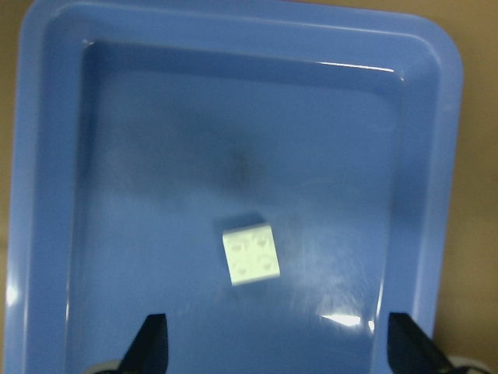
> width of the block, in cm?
3.1 centimetres
